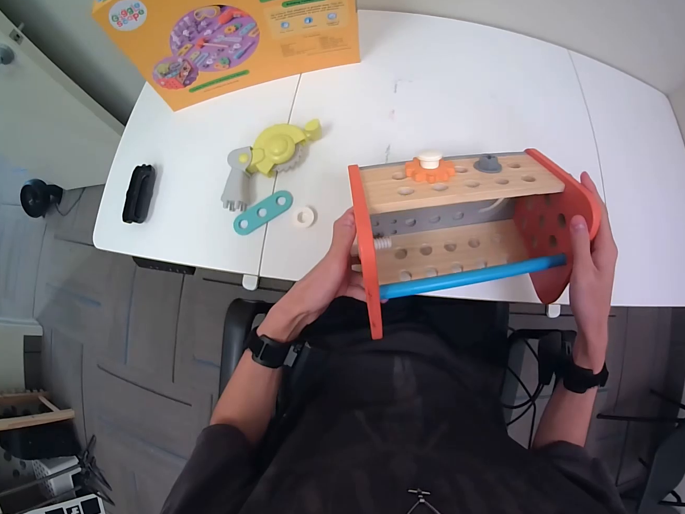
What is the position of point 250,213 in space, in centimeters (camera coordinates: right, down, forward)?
(-14.8, -7.0, 49.9)

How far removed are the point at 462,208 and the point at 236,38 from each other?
0.451 metres

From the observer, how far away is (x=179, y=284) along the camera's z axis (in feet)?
4.135

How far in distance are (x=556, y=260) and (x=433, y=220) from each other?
0.592 feet

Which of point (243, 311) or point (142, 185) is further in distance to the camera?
point (142, 185)

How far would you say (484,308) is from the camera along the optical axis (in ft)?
1.862

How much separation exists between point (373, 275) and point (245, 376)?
0.219 meters

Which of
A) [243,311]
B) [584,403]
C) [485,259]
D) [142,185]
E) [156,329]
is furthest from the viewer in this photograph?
[156,329]

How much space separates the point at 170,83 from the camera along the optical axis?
471 mm

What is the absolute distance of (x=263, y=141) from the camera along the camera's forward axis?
48.3 cm

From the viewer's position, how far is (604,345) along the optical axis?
26.4 cm

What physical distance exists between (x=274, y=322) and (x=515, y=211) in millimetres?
365

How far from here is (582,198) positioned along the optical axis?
0.259 meters

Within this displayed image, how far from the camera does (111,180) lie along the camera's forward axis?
1.794 ft

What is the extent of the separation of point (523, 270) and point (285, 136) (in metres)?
0.388

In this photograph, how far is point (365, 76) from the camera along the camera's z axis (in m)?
0.530

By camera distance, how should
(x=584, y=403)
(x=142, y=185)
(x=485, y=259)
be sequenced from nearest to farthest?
(x=584, y=403), (x=485, y=259), (x=142, y=185)

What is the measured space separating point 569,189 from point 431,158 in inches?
6.30

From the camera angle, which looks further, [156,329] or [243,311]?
[156,329]

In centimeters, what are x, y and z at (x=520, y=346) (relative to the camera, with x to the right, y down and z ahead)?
(37.1, 19.1, 58.5)

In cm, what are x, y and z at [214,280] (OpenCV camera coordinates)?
(-53.2, 10.1, 126.1)

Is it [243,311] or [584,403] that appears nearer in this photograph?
[584,403]

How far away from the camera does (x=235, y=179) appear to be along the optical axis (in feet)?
1.567
